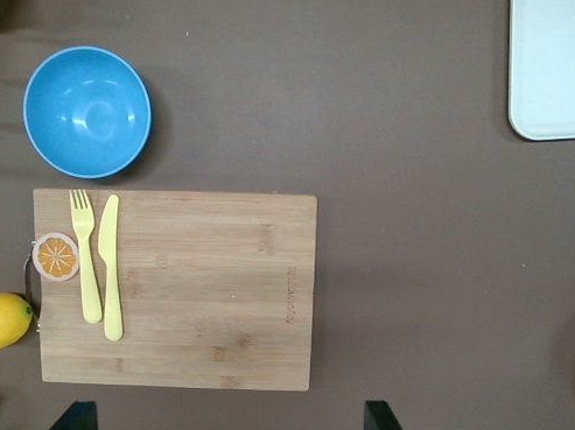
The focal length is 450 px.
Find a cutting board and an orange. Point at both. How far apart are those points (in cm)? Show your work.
Cutting board: pixel (216, 265), depth ≈ 52.9 cm
Orange: pixel (55, 249), depth ≈ 52.7 cm
Offset across the image ≈ 18.9 cm
Depth offset = 52.9 − 52.7 = 0.2 cm
Straight-line distance = √(offset across the image² + depth offset²) = √(18.9² + 0.2²) = 18.9 cm
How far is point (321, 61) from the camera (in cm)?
50.8
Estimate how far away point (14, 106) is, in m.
0.521
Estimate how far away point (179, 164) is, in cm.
52.7
